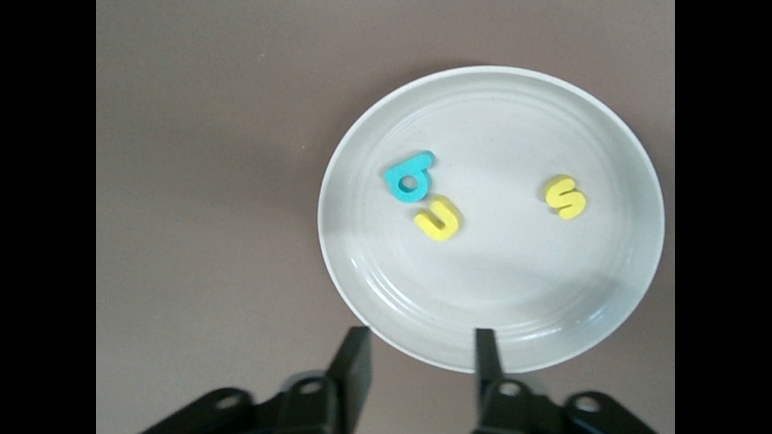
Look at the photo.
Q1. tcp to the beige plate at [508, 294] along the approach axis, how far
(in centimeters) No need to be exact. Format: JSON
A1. {"estimate_cm": 13}

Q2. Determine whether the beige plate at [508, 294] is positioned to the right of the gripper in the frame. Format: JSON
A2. {"estimate": true}

